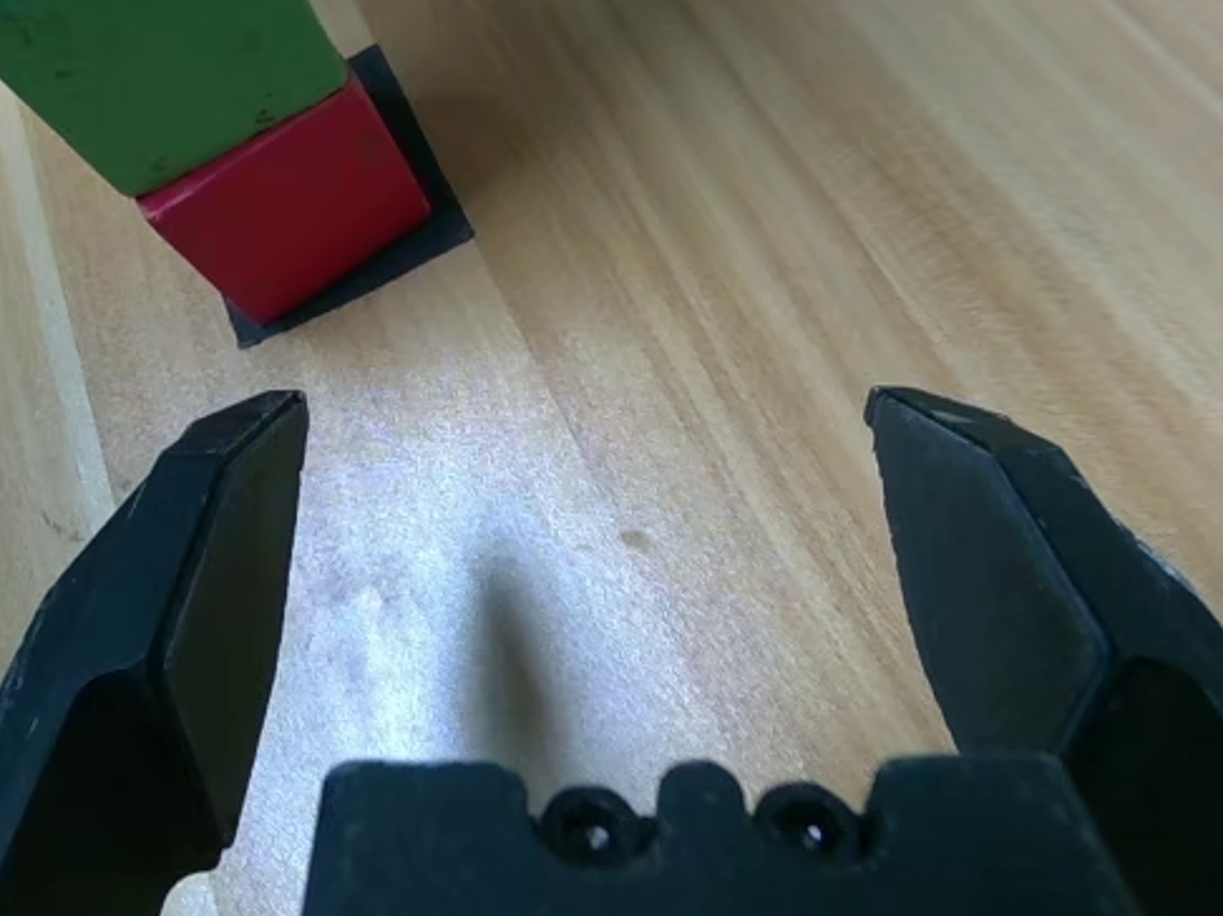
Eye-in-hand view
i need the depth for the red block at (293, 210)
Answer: 167 millimeters.
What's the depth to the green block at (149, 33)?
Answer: 130 millimeters.
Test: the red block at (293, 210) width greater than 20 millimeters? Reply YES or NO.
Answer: YES.
